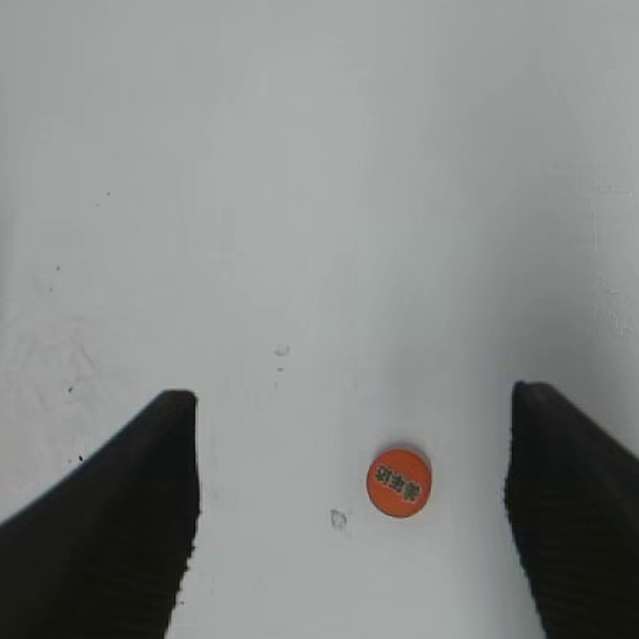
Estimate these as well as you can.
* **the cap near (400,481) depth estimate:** 30.5 centimeters
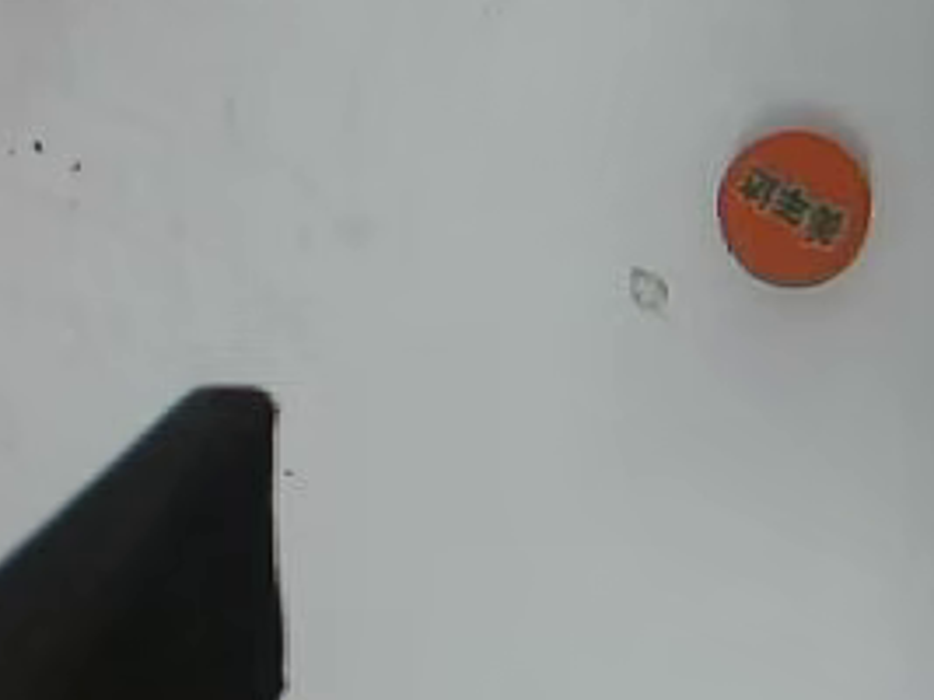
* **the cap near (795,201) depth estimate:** 31.5 centimeters
